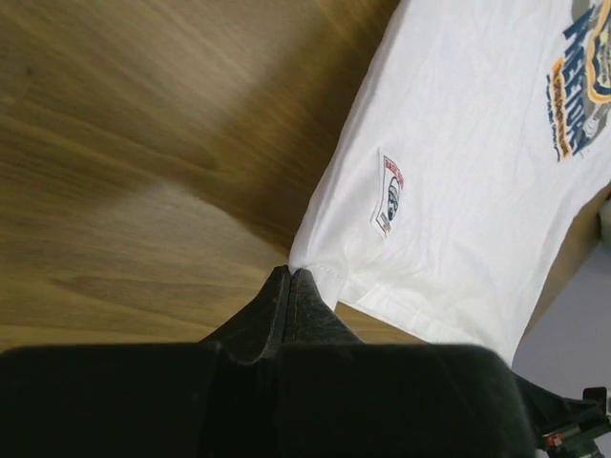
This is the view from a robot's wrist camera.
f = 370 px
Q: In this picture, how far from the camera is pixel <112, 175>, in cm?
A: 14.3 cm or so.
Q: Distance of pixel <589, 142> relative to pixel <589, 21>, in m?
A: Roughly 0.160 m in a straight line.
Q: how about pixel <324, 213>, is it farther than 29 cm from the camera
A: No
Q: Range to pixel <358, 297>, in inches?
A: Roughly 9.9 in.
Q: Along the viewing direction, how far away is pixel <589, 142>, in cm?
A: Somewhere near 40.7 cm.
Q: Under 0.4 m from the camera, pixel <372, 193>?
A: Yes
